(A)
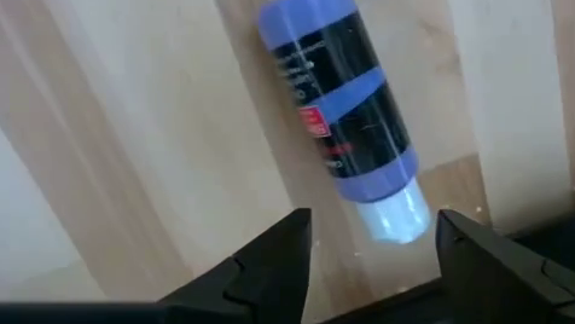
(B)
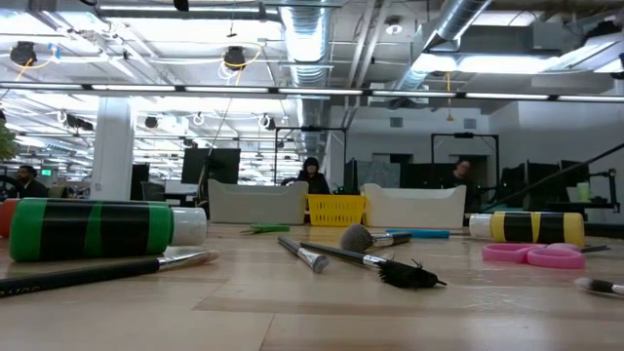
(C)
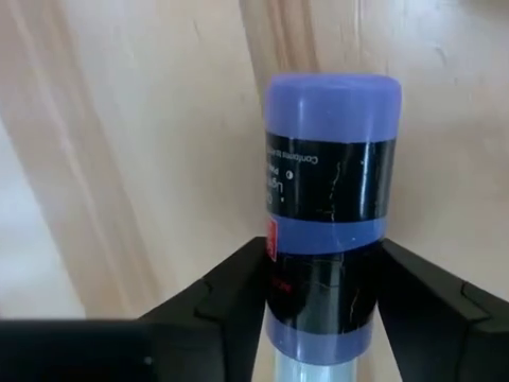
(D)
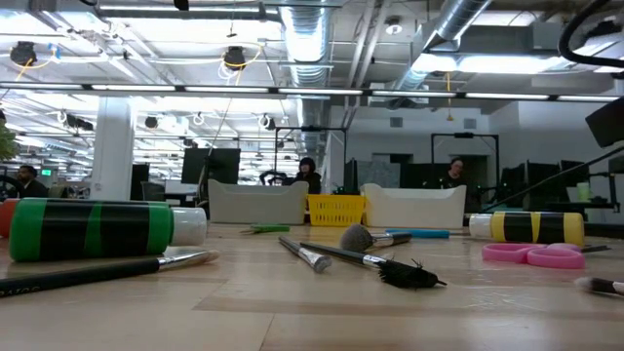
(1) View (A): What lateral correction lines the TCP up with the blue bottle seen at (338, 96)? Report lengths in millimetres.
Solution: 10 millimeters left
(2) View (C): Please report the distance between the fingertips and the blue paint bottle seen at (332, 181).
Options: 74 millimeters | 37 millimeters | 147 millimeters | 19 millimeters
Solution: 37 millimeters
